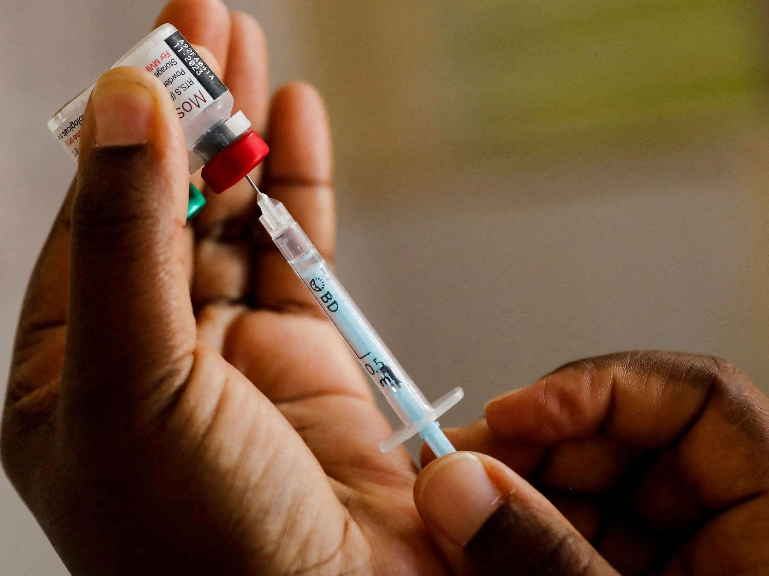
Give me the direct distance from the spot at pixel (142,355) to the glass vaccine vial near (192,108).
~1.9 inches
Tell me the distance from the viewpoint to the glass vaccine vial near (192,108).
~7.1 inches
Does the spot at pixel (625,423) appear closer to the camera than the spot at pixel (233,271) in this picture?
yes
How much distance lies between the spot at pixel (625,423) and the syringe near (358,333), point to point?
~2.3 inches
